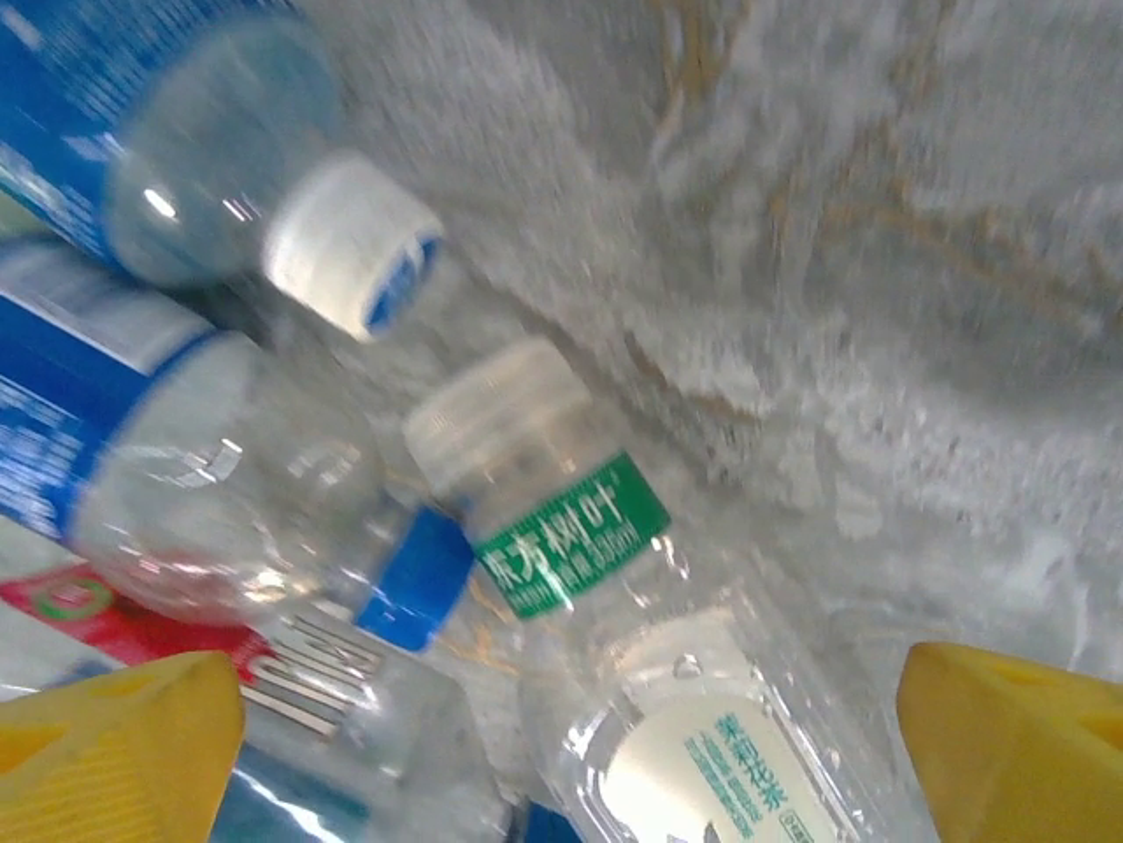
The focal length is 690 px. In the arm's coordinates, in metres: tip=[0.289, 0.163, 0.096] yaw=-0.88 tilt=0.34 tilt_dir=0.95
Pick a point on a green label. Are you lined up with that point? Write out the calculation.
Green label: pixel (602, 522)
Where the gripper would land: (588, 582)
Offset right in the image ≈ 0.003 m
Offset up in the image ≈ 0.011 m
Image right, in the arm's axes = (cos(yaw), sin(yaw)) = (cos(-0.88), sin(-0.88)) = (0.637, -0.771)
Image up, in the arm's axes = (-sin(yaw), cos(yaw)) = (0.771, 0.637)
Move = offset right · image right + offset up · image up = 0.003 · (0.637, -0.771) + 0.011 · (0.771, 0.637) = (0.010, 0.005) m
New position = tip + move = (0.289, 0.163) + (0.010, 0.005) = (0.299, 0.168) m
Length of the move = √(0.010² + 0.005²) = 0.011 m
Lined up (within 0.02 m)? 0.011 < 0.02, so yes
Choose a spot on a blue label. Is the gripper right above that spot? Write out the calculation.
Blue label: pixel (88, 338)
Where the gripper would land: (588, 582)
Offset right in the image ≈ -0.091 m
Offset up in the image ≈ 0.049 m
Image right, in the arm's axes = (cos(yaw), sin(yaw)) = (cos(-0.88), sin(-0.88)) = (0.637, -0.771)
Image up, in the arm's axes = (-sin(yaw), cos(yaw)) = (0.771, 0.637)
Move = offset right · image right + offset up · image up = -0.091 · (0.637, -0.771) + 0.049 · (0.771, 0.637) = (-0.020, 0.101) m
New position = tip + move = (0.289, 0.163) + (-0.020, 0.101) = (0.269, 0.264) m
Length of the move = √((-0.020)² + 0.101²) = 0.103 m
Lined up (within 0.02 m)? 0.103 ≥ 0.02, so no
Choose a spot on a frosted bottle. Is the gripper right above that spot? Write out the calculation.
Frosted bottle: pixel (172, 136)
Where the gripper would land: (588, 582)
Offset right in the image ≈ -0.067 m
Offset up in the image ≈ 0.081 m
Image right, in the arm's axes = (cos(yaw), sin(yaw)) = (cos(-0.88), sin(-0.88)) = (0.637, -0.771)
Image up, in the arm's axes = (-sin(yaw), cos(yaw)) = (0.771, 0.637)
Move = offset right · image right + offset up · image up = -0.067 · (0.637, -0.771) + 0.081 · (0.771, 0.637) = (0.020, 0.103) m
New position = tip + move = (0.289, 0.163) + (0.020, 0.103) = (0.309, 0.266) m
Length of the move = √(0.020² + 0.103²) = 0.105 m
Lined up (within 0.02 m)? 0.105 ≥ 0.02, so no
